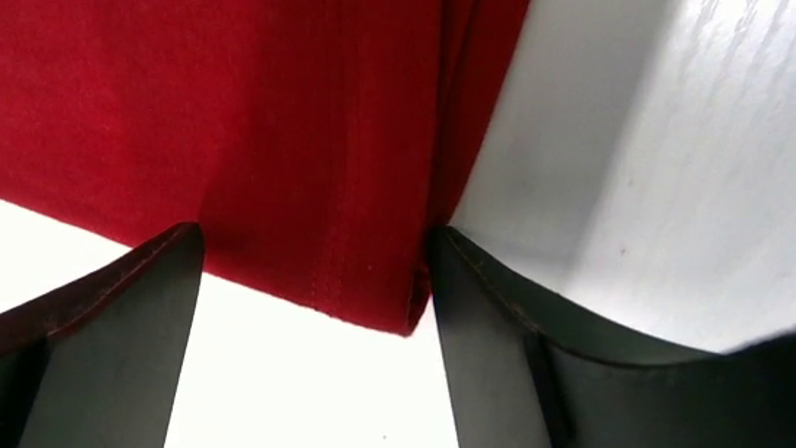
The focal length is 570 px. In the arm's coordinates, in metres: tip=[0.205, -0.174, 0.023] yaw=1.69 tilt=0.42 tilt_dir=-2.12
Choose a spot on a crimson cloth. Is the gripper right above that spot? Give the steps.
Crimson cloth: at (155, 19)
Going straight down, the gripper lands at: (314, 233)
Gap right in the image ~ -0.038 m
Gap up in the image ~ 0.054 m
Image right, in the arm's axes = (cos(yaw), sin(yaw)) = (cos(1.69), sin(1.69)) = (-0.119, 0.993)
Image up, in the arm's axes = (-sin(yaw), cos(yaw)) = (-0.993, -0.119)
Move = gap right * image right + gap up * image up = -0.038 * (-0.119, 0.993) + 0.054 * (-0.993, -0.119) = (-0.049, -0.044) m
Goal = tip + move = (0.205, -0.174) + (-0.049, -0.044) = (0.156, -0.218) m
Distance to move = sqrt((-0.049)**2 + (-0.044)**2) = 0.066 m
Lined up (within 0.02 m)? 0.066 >= 0.02, so no
